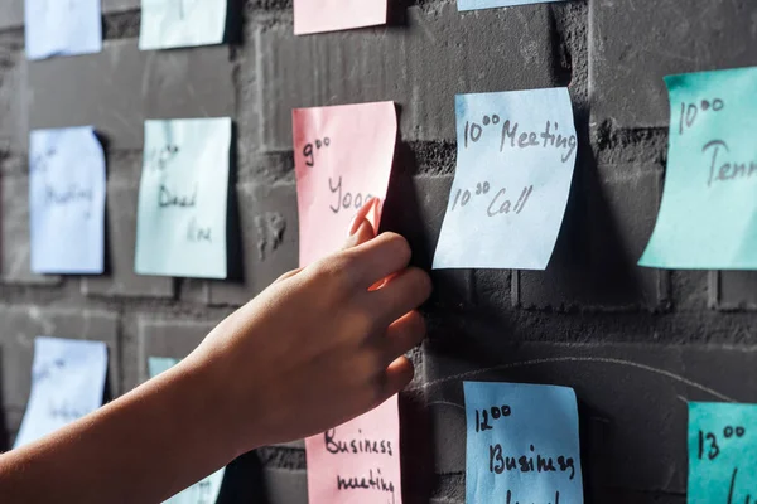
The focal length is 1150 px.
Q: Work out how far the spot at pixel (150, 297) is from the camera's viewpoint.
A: 587 mm.
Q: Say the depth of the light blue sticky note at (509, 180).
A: 485 mm.
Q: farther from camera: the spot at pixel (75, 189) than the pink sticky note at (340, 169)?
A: Yes.
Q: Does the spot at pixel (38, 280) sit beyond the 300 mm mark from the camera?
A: Yes.
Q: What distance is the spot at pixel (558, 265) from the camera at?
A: 483 mm.
